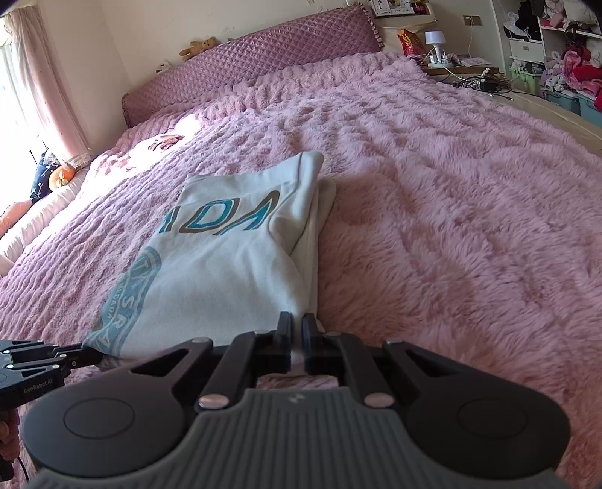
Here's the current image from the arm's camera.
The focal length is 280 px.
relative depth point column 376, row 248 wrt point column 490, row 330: 10 cm
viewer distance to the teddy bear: 165 cm
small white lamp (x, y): column 436, row 41
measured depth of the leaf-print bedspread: can't see any leaf-print bedspread
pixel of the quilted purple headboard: column 263, row 56
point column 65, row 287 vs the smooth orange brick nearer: no smooth orange brick visible
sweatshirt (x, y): column 225, row 263
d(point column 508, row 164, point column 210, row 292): 34 cm
